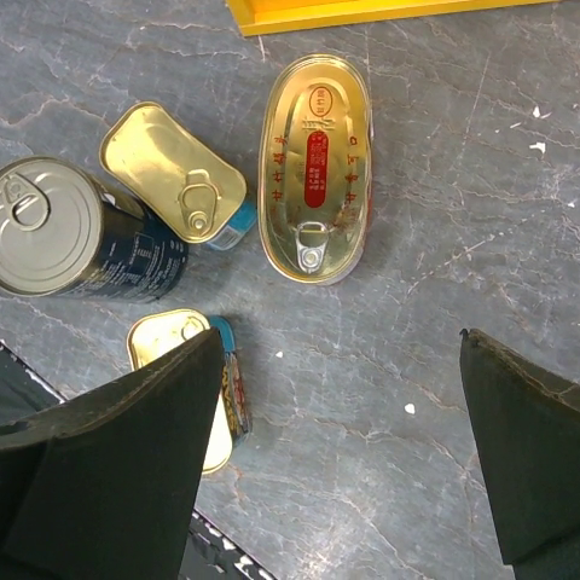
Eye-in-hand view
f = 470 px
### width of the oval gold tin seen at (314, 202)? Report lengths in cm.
7.1

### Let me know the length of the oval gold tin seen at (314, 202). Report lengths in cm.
14.7

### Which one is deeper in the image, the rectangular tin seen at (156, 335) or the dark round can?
rectangular tin

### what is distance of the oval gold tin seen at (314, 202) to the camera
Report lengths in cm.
30.0

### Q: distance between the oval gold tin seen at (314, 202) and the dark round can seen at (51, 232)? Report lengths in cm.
14.8

